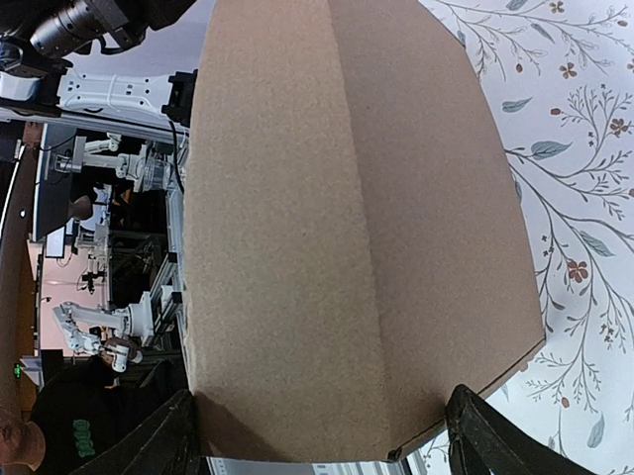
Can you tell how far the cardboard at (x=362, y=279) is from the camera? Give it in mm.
82 millimetres
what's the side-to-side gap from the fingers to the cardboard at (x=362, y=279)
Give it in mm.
10 millimetres right
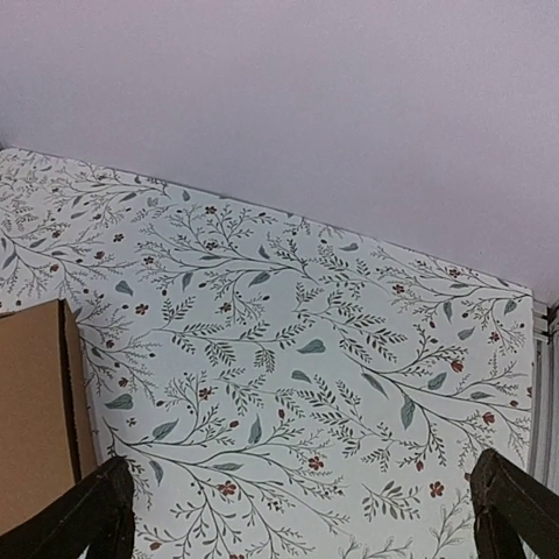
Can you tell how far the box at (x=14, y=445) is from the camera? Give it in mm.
290 millimetres
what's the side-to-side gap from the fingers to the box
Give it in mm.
271 millimetres left
